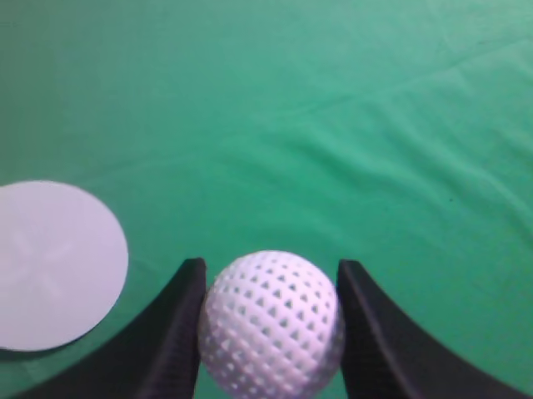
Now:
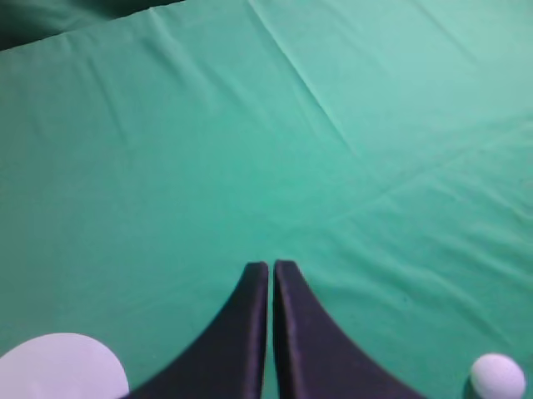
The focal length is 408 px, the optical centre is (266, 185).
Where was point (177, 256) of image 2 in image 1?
[189, 112]
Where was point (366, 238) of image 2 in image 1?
[421, 122]
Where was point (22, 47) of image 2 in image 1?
out of view
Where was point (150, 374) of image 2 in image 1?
[151, 242]
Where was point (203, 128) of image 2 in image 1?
out of view
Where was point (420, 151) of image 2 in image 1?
[512, 17]
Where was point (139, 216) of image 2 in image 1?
[142, 53]
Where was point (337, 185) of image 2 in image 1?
[399, 48]
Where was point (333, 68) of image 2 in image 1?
out of view
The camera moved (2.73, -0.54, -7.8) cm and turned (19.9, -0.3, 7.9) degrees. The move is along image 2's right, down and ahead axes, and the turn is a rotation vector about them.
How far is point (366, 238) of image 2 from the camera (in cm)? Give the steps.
Same point in image 1: (421, 122)
Lens distortion: small
With the camera's turn undone = (421, 122) rotated by (-19.9, 0.3, -7.9) degrees = (423, 244)
Parallax in x = 423 - 366 = 57 px
Pixels from centre = 423 - 266 = 157 px
Depth = (focal length × move right - pixels from centre × move ahead) / parallax = (408 × 2.73 - 157 × (-7.8)) / 57 = (1113.84 - (-1224.6)) / 57 = 2338.44 / 57 = 41.0 cm
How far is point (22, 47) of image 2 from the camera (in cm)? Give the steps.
Same point in image 1: out of view, so can't triangulate
Depth by eye ≈ 50.1 cm
